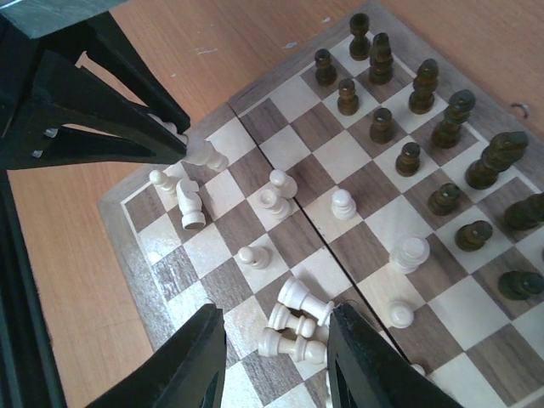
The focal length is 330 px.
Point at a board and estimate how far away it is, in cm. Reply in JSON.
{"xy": [477, 342], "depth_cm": 18.1}
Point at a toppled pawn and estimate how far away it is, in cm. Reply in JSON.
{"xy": [443, 201], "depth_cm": 19.0}
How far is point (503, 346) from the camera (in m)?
0.177
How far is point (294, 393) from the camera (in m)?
0.201
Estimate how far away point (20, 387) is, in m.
0.286
